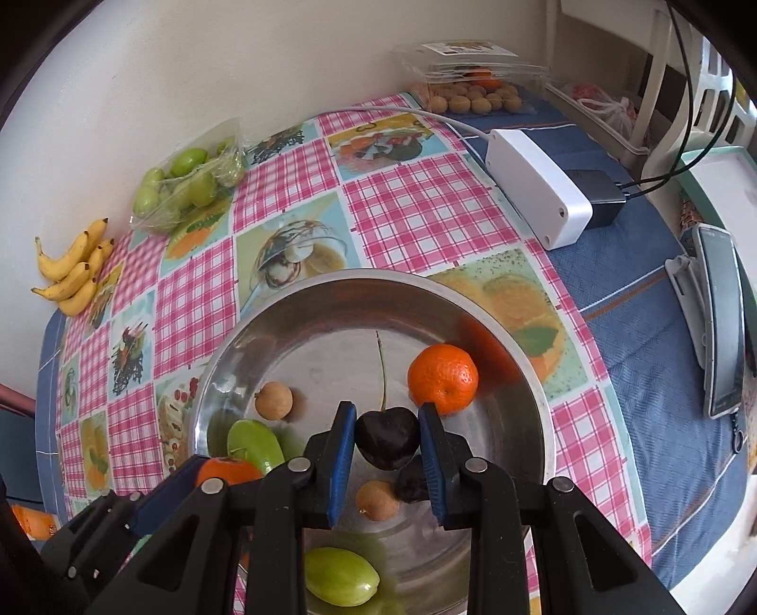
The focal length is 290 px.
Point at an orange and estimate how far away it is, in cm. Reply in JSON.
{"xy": [443, 374], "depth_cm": 15.0}
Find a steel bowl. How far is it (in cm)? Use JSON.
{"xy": [311, 338], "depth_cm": 20.6}
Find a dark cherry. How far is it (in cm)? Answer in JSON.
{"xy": [387, 438], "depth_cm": 10.6}
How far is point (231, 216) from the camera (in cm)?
27.6
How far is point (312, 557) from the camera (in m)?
0.14
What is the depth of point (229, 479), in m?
0.10
